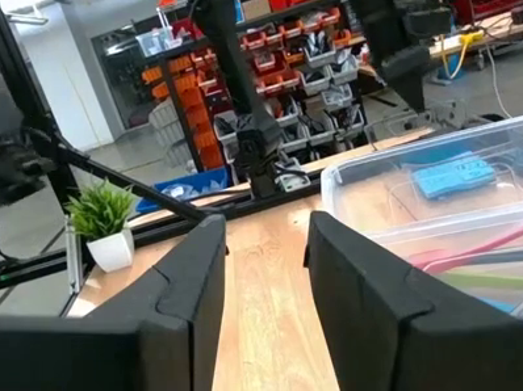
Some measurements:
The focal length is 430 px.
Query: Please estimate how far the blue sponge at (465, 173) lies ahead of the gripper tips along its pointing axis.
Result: 32.0 centimetres
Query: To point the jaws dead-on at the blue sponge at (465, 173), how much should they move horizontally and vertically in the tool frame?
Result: Right: 25.0 centimetres, down: 12.0 centimetres
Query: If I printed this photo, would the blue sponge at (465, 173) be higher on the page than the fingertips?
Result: Yes
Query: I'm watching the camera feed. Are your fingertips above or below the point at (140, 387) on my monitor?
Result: Above
